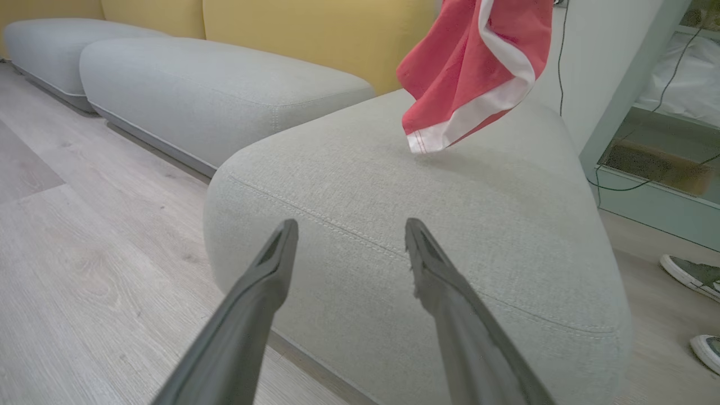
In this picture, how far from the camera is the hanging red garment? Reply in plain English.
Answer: It's about 29.8 cm away.
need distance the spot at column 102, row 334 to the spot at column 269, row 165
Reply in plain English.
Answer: Approximately 46.1 cm.
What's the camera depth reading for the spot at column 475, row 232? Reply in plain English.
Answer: I'd estimate 30.0 cm.
